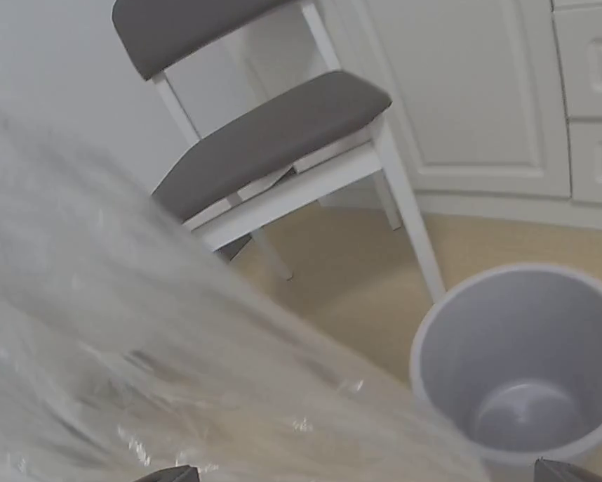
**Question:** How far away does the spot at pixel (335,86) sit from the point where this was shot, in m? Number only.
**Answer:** 0.566

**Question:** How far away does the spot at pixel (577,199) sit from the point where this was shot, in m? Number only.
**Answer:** 0.599

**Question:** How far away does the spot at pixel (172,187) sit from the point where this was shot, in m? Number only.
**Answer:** 0.522

